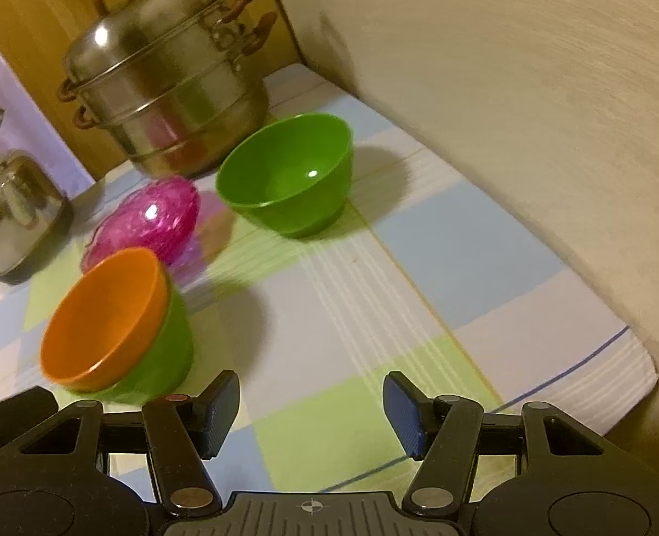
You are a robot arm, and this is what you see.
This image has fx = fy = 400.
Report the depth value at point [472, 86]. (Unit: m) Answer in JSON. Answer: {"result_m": 0.322}
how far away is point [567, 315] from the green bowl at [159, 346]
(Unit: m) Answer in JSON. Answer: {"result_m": 0.325}
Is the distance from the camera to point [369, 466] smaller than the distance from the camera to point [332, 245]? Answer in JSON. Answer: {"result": true}
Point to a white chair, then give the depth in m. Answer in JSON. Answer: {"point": null, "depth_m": null}
